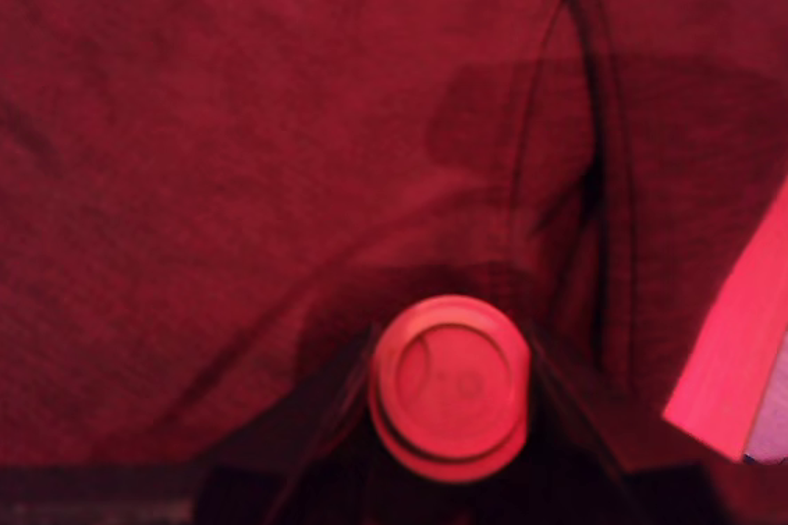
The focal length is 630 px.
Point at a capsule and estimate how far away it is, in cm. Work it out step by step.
Pixel: (451, 387)
Opposite edges: (446, 482), (451, 295)
Apparent span = √((451 - 446)² + (482 - 295)²) = 187 px
Real span ≈ 3.2 cm
Depth = focal length · real span / apparent span = 630 · 3.2 / 187 = 10.8 cm
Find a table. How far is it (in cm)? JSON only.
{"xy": [255, 116], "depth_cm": 16.4}
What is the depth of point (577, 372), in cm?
10.3
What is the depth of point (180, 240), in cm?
14.6
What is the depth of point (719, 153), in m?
0.157
